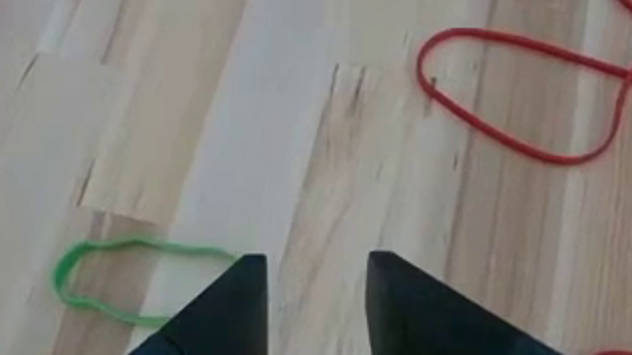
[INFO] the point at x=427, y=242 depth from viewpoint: 0.222 metres.
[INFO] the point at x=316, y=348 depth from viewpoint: 0.212 metres.
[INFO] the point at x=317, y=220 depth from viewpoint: 0.229 metres.
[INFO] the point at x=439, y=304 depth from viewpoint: 0.086 metres.
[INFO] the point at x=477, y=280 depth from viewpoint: 0.215 metres.
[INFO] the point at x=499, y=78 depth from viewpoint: 0.243 metres.
